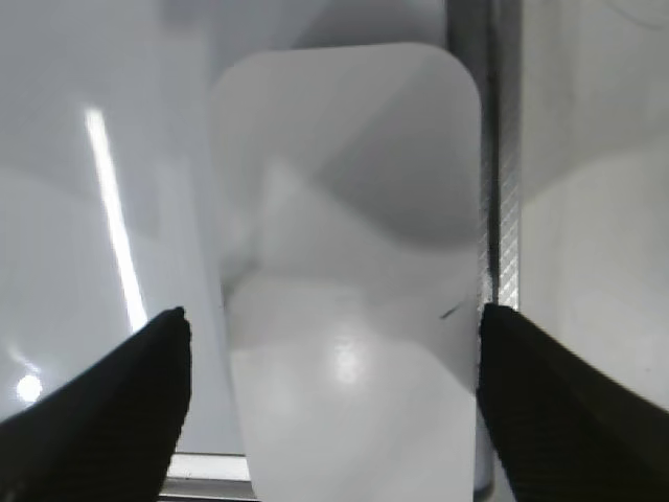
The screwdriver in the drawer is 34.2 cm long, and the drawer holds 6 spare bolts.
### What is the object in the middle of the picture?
A pale, smooth block with rounded corners

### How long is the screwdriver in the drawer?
The screwdriver in the drawer is 34.2 cm long.

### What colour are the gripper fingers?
Black

### Compute the depth of the spot at pixel x=58, y=428 in camera coordinates. A rough figure will do.
7 centimeters

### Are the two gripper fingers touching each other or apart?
Apart

### Which is farther out, the eraser at x=345, y=261 or the frame rail at x=498, y=156?
the frame rail

### What's nearer the camera in this picture, the spot at pixel x=371, y=281 or the spot at pixel x=201, y=303?
the spot at pixel x=371, y=281

